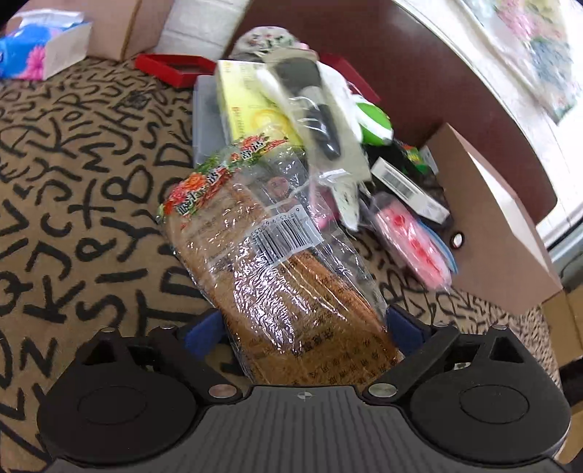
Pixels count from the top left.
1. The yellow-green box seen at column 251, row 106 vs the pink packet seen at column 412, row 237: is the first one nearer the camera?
yes
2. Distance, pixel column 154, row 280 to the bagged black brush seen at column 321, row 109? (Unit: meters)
I'd say 0.171 meters.
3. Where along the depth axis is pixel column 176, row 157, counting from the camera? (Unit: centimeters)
Estimated at 20.7 centimeters.
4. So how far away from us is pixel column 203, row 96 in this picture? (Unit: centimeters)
Estimated at 22.8 centimeters.
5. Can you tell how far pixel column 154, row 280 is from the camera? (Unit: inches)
The camera is 5.7 inches from pixel column 154, row 280.
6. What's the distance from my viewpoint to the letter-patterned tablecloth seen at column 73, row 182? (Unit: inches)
I'd say 5.6 inches.
